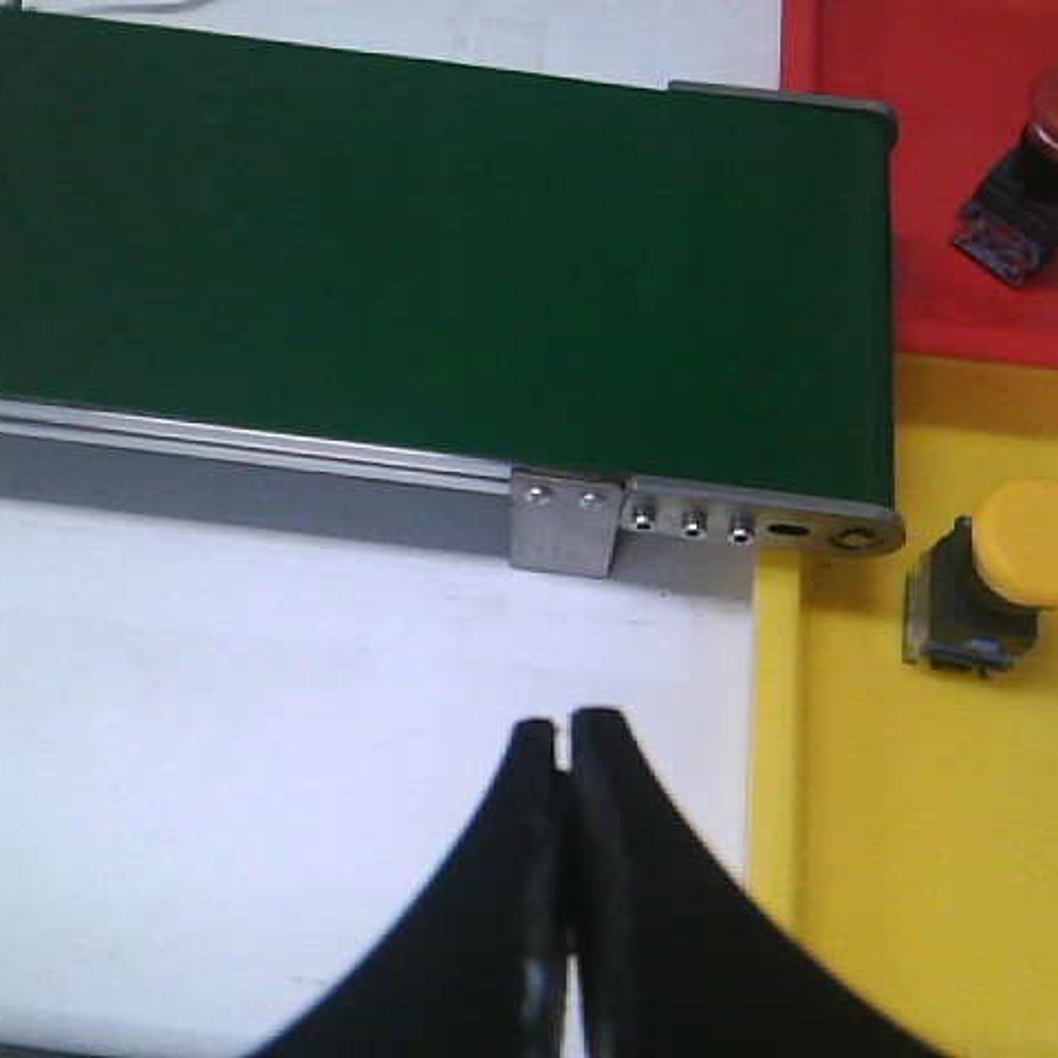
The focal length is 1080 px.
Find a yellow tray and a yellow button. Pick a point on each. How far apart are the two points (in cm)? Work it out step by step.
Yellow tray: at (1023, 854), depth ≈ 33.2 cm
Yellow button: at (1043, 545), depth ≈ 29.6 cm
Gap across the image ≈ 9.5 cm
Depth gap = 33.2 - 29.6 = 3.6 cm
Total distance = √(gap across the image² + depth gap²) = √(9.5² + 3.6²) = 10.2 cm
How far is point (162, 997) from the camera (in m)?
0.307
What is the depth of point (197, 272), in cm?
33.3
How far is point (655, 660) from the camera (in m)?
0.358
